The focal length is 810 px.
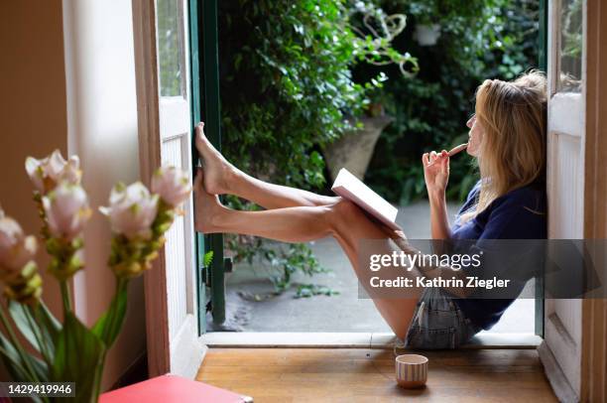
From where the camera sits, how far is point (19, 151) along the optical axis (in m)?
2.04

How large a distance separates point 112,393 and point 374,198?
4.04 feet

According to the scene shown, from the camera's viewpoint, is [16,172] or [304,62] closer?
[16,172]

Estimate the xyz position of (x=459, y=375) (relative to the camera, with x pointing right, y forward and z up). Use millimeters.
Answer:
(496, 2572, -552)

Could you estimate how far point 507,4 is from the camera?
251 inches

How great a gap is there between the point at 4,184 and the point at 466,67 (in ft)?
17.5

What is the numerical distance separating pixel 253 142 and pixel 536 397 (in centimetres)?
206

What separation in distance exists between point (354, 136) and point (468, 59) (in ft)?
4.28

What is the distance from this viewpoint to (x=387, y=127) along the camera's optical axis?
6.94 m

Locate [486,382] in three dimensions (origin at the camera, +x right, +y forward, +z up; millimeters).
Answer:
(566, 2510, -560)

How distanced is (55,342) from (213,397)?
1.86ft

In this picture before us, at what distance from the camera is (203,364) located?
273 cm

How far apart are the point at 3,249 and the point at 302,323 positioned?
3.09 meters

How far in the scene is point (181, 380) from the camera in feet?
6.59

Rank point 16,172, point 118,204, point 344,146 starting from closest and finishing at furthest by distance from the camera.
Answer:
point 118,204 → point 16,172 → point 344,146

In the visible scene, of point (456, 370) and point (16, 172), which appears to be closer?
point (16, 172)

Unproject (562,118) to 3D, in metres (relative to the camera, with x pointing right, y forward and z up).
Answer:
(0.77, 2.39, 0.24)

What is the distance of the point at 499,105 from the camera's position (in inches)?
104

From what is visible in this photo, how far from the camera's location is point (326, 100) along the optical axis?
4.20 meters

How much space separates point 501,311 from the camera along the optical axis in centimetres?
266

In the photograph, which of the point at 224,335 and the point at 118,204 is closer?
the point at 118,204

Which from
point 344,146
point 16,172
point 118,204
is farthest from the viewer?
point 344,146

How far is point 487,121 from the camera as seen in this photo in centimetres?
267
